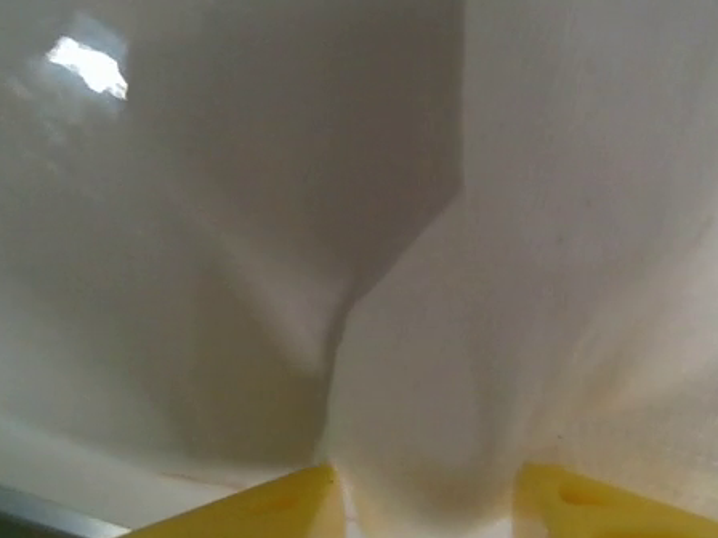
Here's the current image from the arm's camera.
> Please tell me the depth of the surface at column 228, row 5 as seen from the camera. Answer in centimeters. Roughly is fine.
6 cm
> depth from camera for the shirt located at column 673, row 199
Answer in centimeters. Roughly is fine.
7 cm
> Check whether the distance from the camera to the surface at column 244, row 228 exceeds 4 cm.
yes
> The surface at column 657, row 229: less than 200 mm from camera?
yes
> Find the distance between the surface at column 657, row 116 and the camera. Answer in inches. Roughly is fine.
3 in
